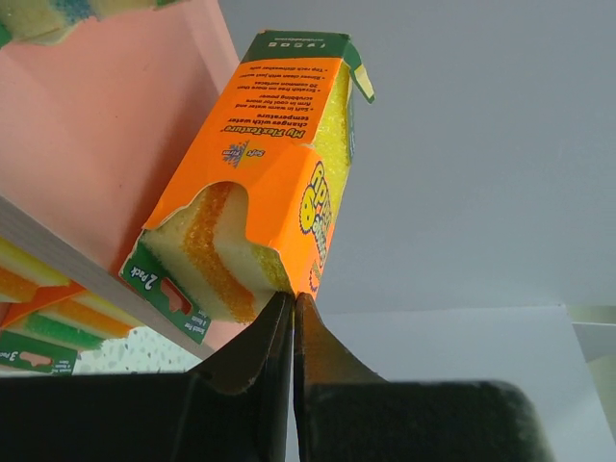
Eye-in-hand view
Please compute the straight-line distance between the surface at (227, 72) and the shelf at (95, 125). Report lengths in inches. around 4.9 in
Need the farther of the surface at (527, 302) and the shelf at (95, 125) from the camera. the surface at (527, 302)
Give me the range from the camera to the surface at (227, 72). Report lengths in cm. around 21.9 cm
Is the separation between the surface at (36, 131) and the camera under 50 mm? nope
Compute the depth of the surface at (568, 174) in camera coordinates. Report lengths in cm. around 48.9 cm
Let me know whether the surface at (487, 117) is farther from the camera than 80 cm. nope
